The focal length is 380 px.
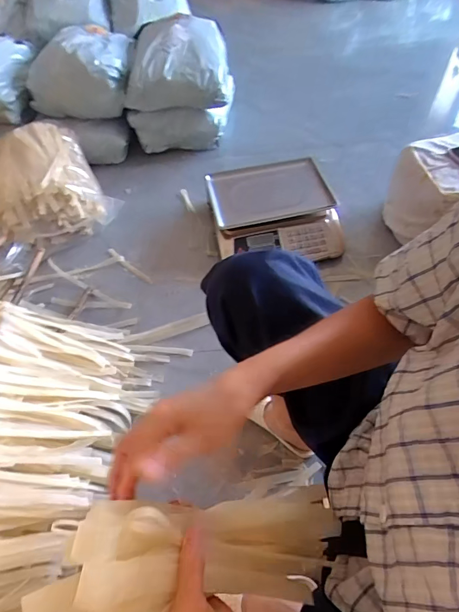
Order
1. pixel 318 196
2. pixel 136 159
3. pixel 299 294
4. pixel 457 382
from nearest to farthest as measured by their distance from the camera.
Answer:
pixel 457 382
pixel 299 294
pixel 318 196
pixel 136 159

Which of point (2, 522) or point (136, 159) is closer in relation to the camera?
point (2, 522)

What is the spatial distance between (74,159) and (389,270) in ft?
3.534

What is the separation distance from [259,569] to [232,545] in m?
0.036

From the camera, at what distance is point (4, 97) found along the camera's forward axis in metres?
1.208

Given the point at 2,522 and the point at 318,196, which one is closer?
the point at 2,522

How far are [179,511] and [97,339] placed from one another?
0.662 meters

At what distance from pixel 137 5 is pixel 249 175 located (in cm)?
100.8

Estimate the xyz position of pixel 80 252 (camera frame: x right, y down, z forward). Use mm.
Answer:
(-452, -162, 1166)

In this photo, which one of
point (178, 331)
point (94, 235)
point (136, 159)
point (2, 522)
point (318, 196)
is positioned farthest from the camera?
point (136, 159)

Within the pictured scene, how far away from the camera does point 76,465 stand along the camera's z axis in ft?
2.375

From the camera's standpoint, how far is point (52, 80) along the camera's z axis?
1.319 metres

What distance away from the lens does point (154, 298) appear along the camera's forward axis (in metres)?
1.006

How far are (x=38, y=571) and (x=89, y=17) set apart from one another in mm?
1783

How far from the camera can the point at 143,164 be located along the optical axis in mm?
1424

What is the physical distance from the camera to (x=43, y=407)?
2.428 feet

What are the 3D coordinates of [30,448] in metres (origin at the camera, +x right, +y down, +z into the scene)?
(-0.359, 0.256, 0.690)

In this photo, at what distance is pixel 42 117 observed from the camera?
125.9cm

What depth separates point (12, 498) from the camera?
2.060ft

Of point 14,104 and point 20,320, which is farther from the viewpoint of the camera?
point 14,104

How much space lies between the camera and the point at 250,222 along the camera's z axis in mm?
1016

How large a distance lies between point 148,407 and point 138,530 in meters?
0.599

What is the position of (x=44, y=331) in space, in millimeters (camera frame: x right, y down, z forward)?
(-414, 57, 860)
